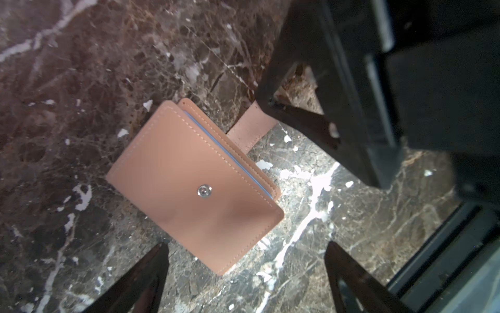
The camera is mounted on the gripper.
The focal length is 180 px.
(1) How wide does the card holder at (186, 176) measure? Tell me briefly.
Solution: About 10.4 centimeters.
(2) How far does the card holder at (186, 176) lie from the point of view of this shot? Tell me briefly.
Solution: 11.4 centimeters, roughly.
